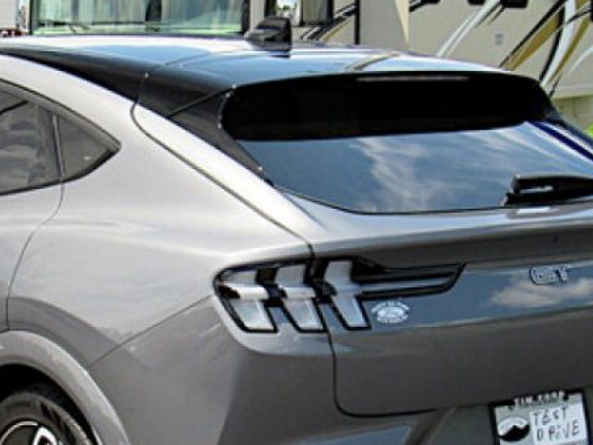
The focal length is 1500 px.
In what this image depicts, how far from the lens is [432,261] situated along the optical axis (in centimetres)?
373

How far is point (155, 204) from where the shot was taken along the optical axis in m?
3.94

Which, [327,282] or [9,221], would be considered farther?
[9,221]

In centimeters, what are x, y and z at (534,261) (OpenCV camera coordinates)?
(62, 10, 393)

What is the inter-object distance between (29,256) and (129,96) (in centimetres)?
54

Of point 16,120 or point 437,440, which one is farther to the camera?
point 16,120

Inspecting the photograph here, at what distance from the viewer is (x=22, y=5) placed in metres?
15.3

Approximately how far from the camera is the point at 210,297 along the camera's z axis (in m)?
3.58

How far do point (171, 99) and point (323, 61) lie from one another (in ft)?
1.77

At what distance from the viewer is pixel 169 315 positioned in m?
3.64

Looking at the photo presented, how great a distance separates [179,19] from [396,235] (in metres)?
10.3

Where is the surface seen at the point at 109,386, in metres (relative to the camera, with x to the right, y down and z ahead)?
(-0.47, 0.41, 3.75)

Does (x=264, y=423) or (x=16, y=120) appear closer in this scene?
(x=264, y=423)

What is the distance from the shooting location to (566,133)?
464cm

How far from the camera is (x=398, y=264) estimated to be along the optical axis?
3.68 meters

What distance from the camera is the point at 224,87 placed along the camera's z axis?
4.11 meters

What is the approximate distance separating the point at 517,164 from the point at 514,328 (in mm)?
619

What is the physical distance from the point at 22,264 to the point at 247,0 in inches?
390

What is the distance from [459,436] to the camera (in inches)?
147

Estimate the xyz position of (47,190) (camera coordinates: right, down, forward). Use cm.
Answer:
(-71, -9, 427)

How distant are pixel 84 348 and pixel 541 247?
121cm
